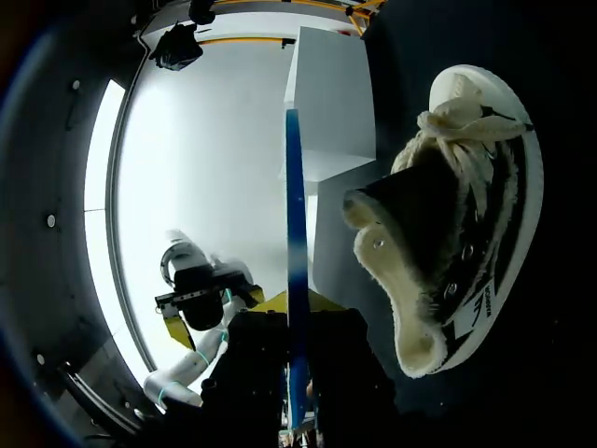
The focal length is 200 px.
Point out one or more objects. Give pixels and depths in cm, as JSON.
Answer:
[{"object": "insole", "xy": [298, 243], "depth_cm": 8.5}, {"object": "shoe", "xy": [462, 232], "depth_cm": 6.2}]

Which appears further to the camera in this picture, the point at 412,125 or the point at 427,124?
the point at 412,125

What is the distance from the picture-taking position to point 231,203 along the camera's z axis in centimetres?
143.3

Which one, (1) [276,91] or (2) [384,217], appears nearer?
(2) [384,217]

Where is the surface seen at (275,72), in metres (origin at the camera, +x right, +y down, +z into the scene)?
(-0.211, -1.304, 1.352)

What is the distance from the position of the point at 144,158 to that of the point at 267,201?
3.972 feet

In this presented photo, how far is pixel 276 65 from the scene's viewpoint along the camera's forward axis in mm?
1343

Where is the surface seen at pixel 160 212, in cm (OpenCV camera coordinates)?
(-115.5, -7.8, 134.7)

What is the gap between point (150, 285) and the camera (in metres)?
1.387

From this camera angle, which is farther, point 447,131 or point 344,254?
point 344,254

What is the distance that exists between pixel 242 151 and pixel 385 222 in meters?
1.507

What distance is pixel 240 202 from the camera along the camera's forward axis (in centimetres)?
144.2

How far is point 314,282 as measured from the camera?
27.04 inches

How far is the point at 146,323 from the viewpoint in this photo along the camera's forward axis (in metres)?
1.375

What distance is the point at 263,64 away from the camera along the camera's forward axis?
1.323m

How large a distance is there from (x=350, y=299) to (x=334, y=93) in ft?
1.272

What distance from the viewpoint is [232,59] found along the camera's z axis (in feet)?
4.156

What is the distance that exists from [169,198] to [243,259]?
80.6cm
